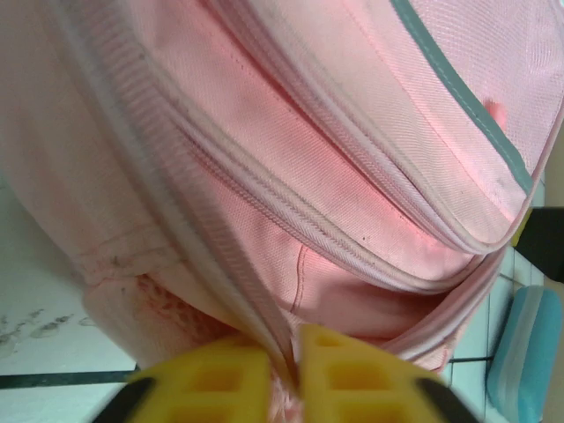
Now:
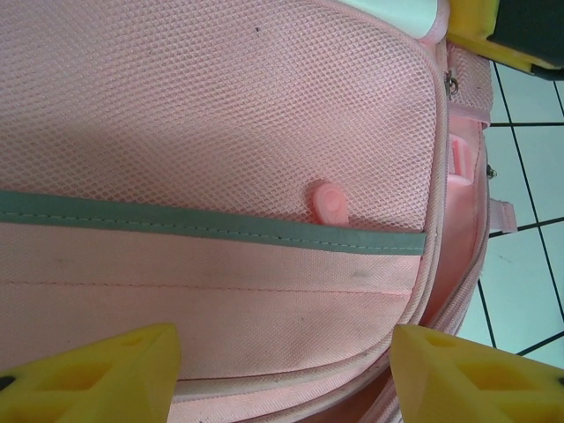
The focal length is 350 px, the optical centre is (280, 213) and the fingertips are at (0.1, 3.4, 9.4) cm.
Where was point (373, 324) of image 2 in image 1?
[494, 227]
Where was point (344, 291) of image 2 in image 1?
[482, 191]
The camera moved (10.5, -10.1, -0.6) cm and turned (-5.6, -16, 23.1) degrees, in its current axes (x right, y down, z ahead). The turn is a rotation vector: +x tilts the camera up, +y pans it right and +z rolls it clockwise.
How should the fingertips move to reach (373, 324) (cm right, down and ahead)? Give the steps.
In image 1: (494, 227)
Lens distortion: small
Corrected for the turn = (494, 227) rotated by (5.6, 16, -23.1) degrees = (639, 61)
Shift in x = 639 - 373 = 266 px
Pixels from centre = 639 - 280 = 359 px
Depth = (focal length · move right - pixels from centre · move ahead) / shift = (350 · 10.5 - 359 · (-0.6)) / 266 = (3675 - (-215.4)) / 266 = 3890.4 / 266 = 14.6 cm
Right of the camera = (x - centre x) · depth / focal length = (373 - 280) · 14.6 / 350 = 3.9 cm
Down from the camera = (y - centre y) · depth / focal length = (324 - 213) · 14.6 / 350 = 4.6 cm
Offset = (right, down, depth) - fingertips = (3.9, 4.6, 14.6) - (0.1, 3.4, 9.4) = (3.8, 1.2, 5.2) cm
Between the fingers? no
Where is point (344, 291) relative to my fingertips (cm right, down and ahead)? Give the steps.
In image 1: (482, 191)
Lens distortion: small
Corrected for the turn = (482, 191) rotated by (5.6, 16, -23.1) degrees = (605, 26)
Shift in y = 26 - 291 = -265 px
Pixels from centre = 26 - 213 = -187 px
Depth = (focal length · move down - pixels from centre · move ahead) / shift = (350 · (-10.1) - (-187) · (-0.6)) / (-265) = (-3535 - 112.2) / (-265) = -3647.2 / (-265) = 13.8 cm
Right of the camera = (x - centre x) · depth / focal length = (344 - 280) · 13.8 / 350 = 2.5 cm
Down from the camera = (y - centre y) · depth / focal length = (291 - 213) · 13.8 / 350 = 3.1 cm
Offset = (right, down, depth) - fingertips = (2.5, 3.1, 13.8) - (0.1, 3.4, 9.4) = (2.4, -0.3, 4.4) cm
Between the fingers? no
